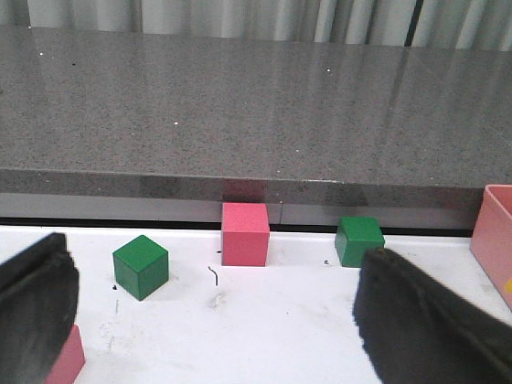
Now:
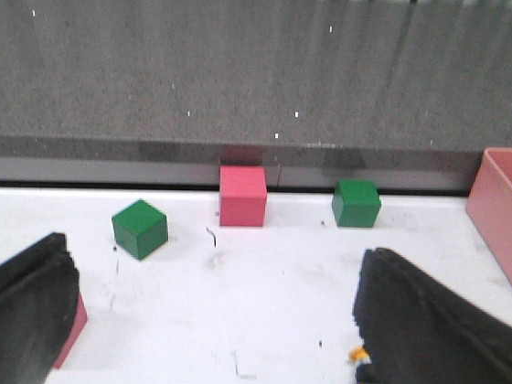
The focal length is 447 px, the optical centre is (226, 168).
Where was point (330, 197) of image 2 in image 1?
[333, 236]
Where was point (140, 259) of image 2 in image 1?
[140, 298]
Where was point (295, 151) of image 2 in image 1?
[297, 187]
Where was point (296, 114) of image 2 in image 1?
[297, 151]
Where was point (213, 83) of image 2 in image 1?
[215, 121]
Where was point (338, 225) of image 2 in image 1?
[342, 264]
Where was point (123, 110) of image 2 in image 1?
[127, 146]
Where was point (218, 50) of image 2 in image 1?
[220, 90]
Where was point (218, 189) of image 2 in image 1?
[220, 226]
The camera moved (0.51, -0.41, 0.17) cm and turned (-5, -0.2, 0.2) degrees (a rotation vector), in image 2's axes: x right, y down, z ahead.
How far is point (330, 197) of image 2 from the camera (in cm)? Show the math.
Same point in image 1: (333, 236)
Lens distortion: small
Without the rotation = (333, 236) rotated by (5, 0.2, -0.2) degrees = (334, 196)
Disparity in x = 334 - 330 = 4 px, too small to triangulate
Depth by eye ≈ 66.1 cm
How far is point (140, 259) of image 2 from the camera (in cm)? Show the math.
Same point in image 1: (140, 298)
Lens distortion: small
Without the rotation = (140, 298) rotated by (5, 0.2, -0.2) degrees = (144, 257)
Disparity in x = 144 - 140 = 4 px, too small to triangulate
Depth by eye ≈ 55.4 cm
